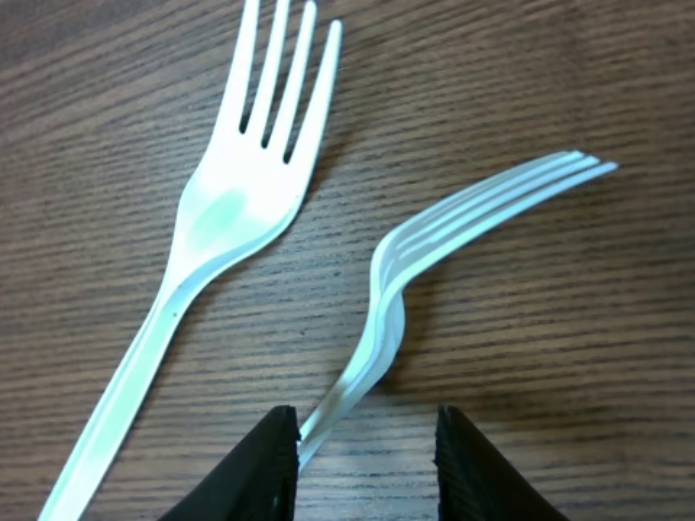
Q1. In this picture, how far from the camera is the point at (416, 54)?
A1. Approx. 10.3cm.

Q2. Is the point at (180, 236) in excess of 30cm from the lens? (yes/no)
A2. No.

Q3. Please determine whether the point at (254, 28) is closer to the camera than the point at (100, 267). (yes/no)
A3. Yes.

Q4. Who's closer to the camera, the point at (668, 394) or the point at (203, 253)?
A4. The point at (668, 394).

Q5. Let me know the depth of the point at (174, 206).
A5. Approx. 12.3cm.

